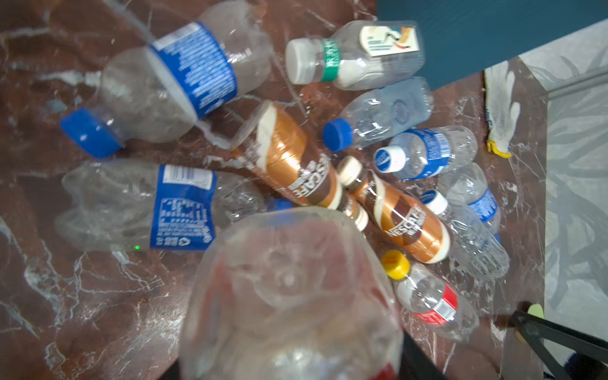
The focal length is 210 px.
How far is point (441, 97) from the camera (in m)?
0.383
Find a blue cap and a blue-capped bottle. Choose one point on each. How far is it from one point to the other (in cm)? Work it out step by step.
Blue cap: pixel (85, 129), depth ≈ 13.8 cm
Blue-capped bottle: pixel (169, 81), depth ≈ 14.7 cm
Gap in the image plane ≈ 6.0 cm
Depth gap = 14.7 - 13.8 = 0.9 cm
Distance = √(gap in the image plane² + depth gap²) = √(6.0² + 0.9²) = 6.1 cm
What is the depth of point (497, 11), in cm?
22.3
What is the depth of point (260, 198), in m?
0.200
